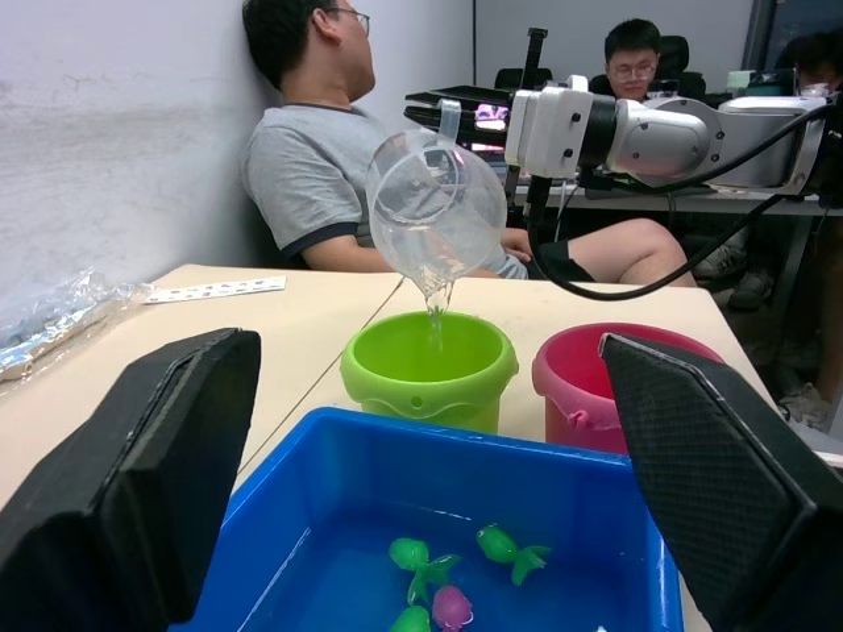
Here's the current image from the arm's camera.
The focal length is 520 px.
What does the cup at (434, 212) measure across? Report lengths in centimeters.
~9.7 cm
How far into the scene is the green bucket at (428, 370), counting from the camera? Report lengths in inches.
~16.1 in
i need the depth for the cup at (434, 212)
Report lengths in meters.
~0.351 m
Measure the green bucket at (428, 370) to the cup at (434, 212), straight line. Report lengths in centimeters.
~12.7 cm
